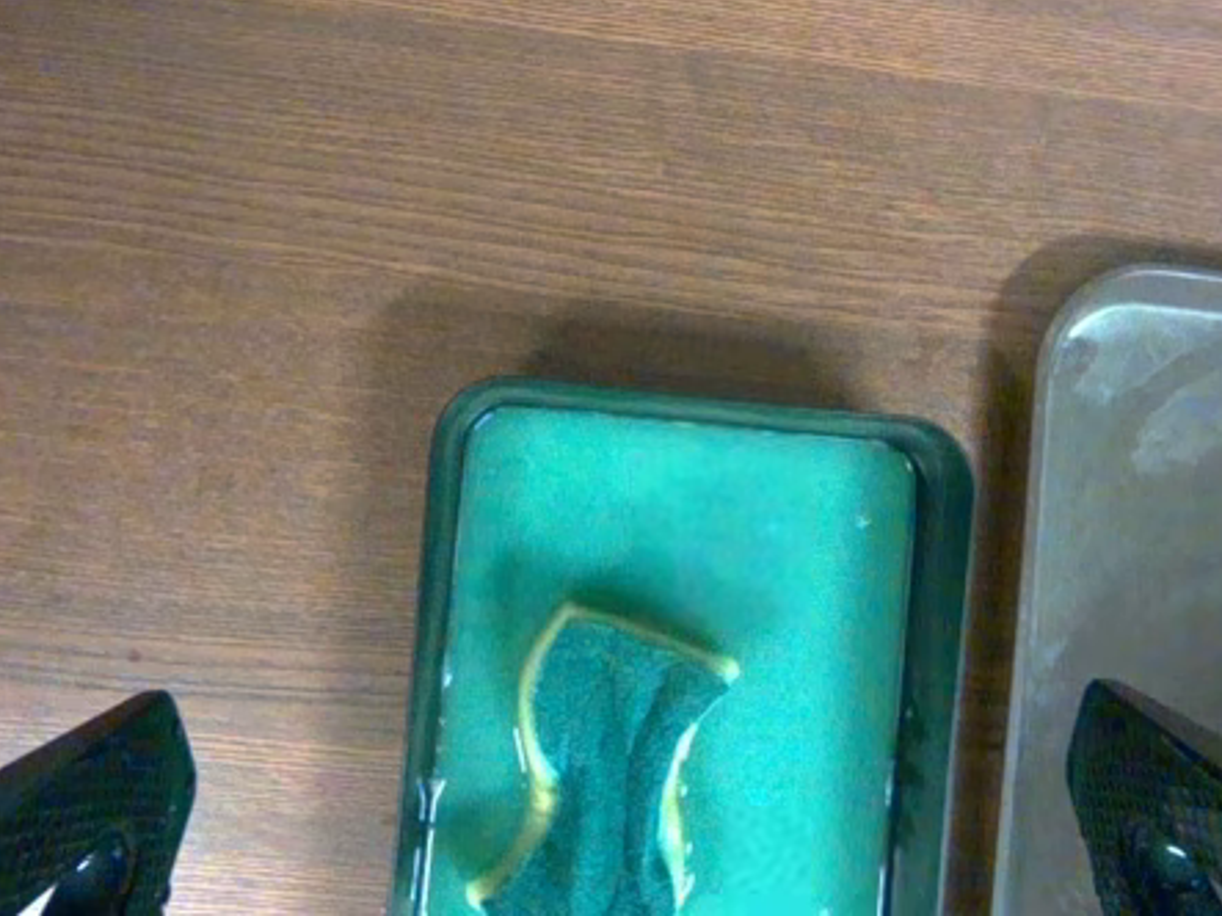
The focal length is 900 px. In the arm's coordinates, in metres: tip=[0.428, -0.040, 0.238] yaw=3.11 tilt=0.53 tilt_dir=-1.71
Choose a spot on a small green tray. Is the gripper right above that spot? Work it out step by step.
Small green tray: pixel (925, 685)
Where the gripper would land: (591, 559)
Offset right in the image ≈ 0.124 m
Offset up in the image ≈ -0.045 m
Image right, in the arm's axes = (cos(yaw), sin(yaw)) = (cos(3.11), sin(3.11)) = (-1.000, 0.032)
Image up, in the arm's axes = (-sin(yaw), cos(yaw)) = (-0.032, -1.000)
Move = offset right × image right + offset up × image up = 0.124 × (-1.000, 0.032) + (-0.045) × (-0.032, -1.000) = (-0.123, 0.049) m
New position = tip + move = (0.428, -0.040) + (-0.123, 0.049) = (0.305, 0.009) m
Length of the move = √((-0.123)² + 0.049²) = 0.132 m
Lined up (within 0.02 m)? 0.132 ≥ 0.02, so no
